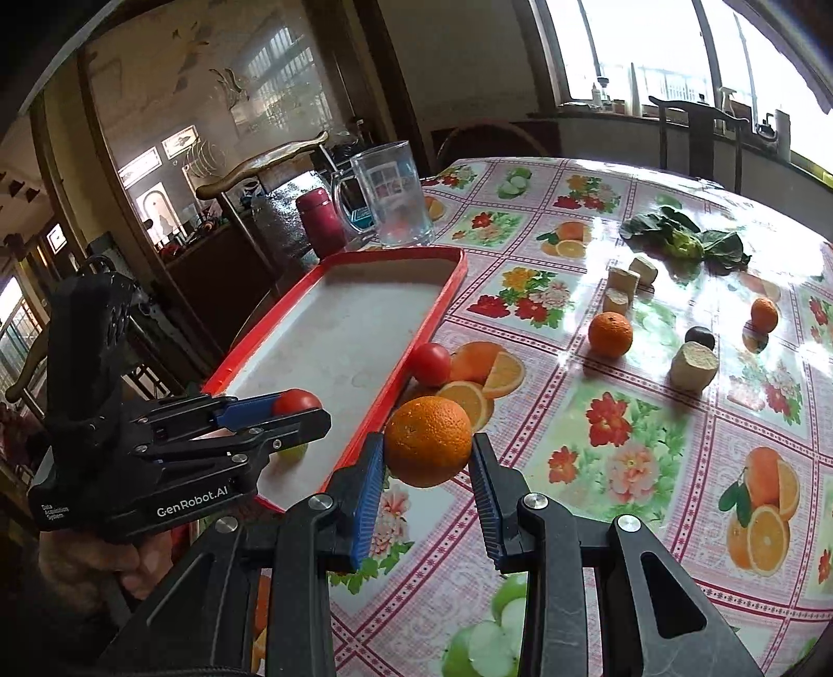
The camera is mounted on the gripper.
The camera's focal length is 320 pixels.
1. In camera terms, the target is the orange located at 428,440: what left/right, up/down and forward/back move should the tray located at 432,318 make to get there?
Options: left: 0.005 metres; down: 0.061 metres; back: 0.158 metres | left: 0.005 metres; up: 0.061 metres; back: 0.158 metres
left: 0.005 metres; down: 0.061 metres; back: 0.158 metres
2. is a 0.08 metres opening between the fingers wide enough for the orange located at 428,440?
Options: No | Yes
Yes
